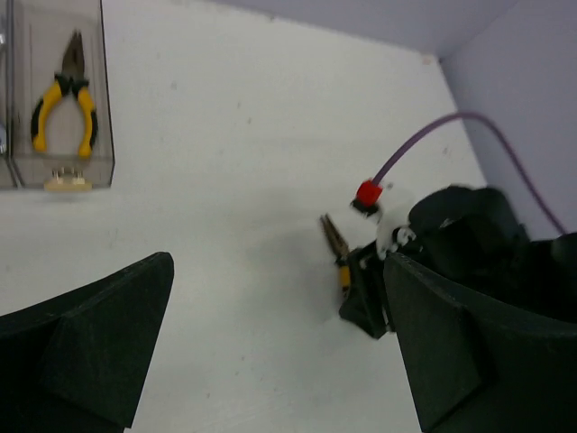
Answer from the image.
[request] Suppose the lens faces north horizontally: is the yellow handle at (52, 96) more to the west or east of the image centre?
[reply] west
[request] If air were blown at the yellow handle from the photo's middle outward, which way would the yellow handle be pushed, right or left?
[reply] left
